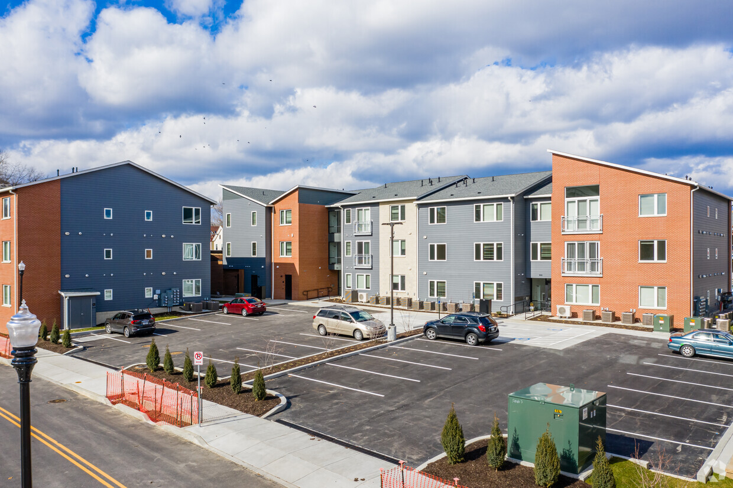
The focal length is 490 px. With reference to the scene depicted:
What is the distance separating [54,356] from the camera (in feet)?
90.4

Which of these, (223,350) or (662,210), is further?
(662,210)

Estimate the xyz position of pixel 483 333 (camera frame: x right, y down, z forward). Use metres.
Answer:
(6.48, 4.95, 27.23)

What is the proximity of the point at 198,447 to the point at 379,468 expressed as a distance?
5716mm

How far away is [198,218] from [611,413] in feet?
126

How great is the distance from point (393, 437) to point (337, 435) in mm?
1725

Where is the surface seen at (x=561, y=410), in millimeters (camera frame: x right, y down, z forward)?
(4595, 3928, 11602)

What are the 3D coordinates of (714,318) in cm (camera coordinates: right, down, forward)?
(2373, 505, 3359)

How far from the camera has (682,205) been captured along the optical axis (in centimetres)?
3262

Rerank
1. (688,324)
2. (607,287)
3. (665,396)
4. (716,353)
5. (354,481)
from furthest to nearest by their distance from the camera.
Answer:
(607,287) → (688,324) → (716,353) → (665,396) → (354,481)

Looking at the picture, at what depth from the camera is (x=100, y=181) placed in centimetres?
3866

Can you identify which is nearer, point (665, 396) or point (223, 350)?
point (665, 396)

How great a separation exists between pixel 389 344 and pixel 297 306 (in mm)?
19819

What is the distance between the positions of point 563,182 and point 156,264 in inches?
1330

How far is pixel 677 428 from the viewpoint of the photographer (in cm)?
1516

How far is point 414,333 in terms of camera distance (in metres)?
30.8

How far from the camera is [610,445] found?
13711 mm

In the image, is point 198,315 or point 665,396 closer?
point 665,396

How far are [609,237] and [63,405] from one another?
34282mm

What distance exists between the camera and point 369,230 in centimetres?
4912

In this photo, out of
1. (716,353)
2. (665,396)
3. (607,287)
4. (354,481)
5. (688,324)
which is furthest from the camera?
(607,287)

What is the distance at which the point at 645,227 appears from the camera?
34.0 meters

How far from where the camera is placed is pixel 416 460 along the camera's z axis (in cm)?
1301
